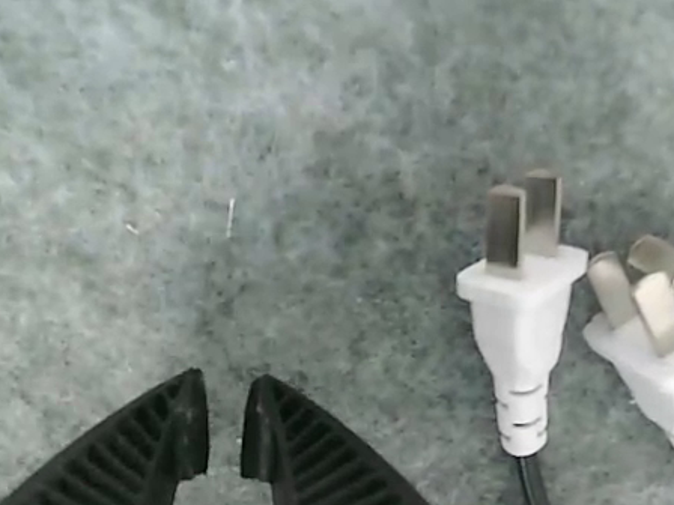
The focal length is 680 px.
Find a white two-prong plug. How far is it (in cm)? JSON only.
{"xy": [516, 289], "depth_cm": 11.5}
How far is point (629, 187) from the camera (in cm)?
13.1
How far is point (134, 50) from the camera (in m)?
0.121
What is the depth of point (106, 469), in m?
0.101
